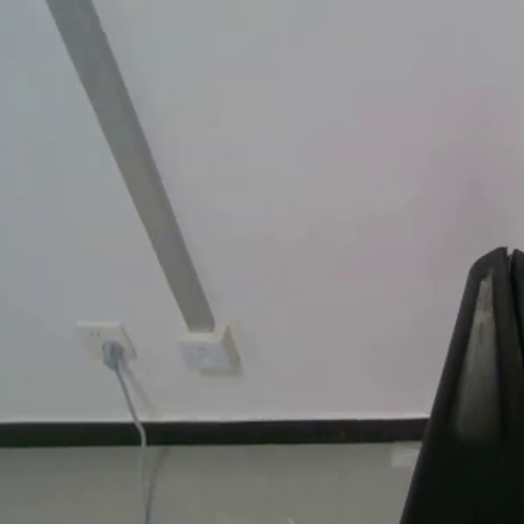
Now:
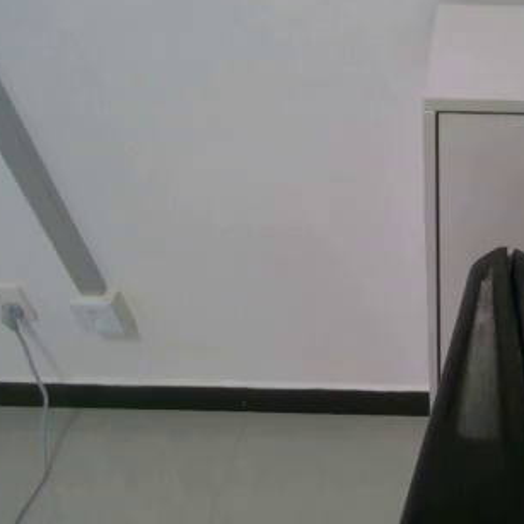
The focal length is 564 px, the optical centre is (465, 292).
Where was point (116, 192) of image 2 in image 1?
[243, 224]
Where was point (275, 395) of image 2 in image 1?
[380, 425]
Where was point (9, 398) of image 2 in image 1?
[98, 437]
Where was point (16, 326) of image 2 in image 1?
[116, 366]
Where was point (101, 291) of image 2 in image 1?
[210, 326]
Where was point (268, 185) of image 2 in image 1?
[408, 212]
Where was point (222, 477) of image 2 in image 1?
[333, 514]
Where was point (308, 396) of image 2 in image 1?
[414, 426]
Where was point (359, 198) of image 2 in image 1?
[503, 224]
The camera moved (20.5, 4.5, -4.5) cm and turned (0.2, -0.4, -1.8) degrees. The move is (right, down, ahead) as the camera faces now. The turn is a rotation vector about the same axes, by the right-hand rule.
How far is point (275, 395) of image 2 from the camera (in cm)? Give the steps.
Same point in image 1: (380, 425)
Lens distortion: small
With the camera's turn undone = (380, 425) rotated by (-0.2, 0.4, 1.8) degrees = (380, 424)
Shift in x = 380 − 275 = 105 px
Pixels from centre = 380 − 465 = -85 px
Depth = (focal length × move right − pixels from centre × move ahead) ÷ shift = (564 × 20.5 − (-85) × (-4.5)) ÷ 105 = (11562 − 382.5) ÷ 105 = 11179.5 ÷ 105 = 106.5 cm
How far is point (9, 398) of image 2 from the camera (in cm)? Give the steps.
Same point in image 1: (98, 437)
Lens distortion: too large to triangulate
Estimated depth ≈ 107.2 cm
